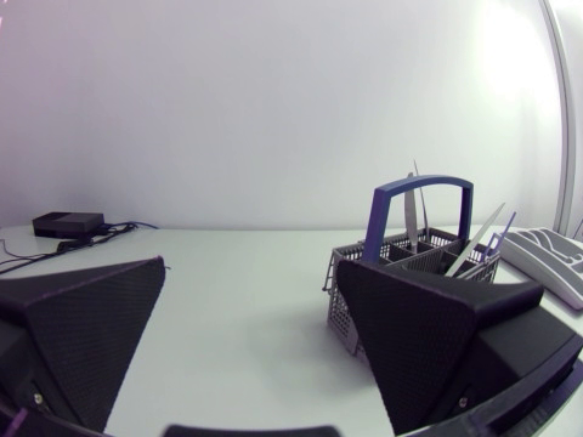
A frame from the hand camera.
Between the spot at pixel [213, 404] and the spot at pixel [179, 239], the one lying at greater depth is the spot at pixel [179, 239].
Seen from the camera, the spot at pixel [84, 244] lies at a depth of 57.7 centimeters.
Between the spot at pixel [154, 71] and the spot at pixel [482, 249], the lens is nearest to the spot at pixel [482, 249].
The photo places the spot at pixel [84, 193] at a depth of 73.4 centimeters.
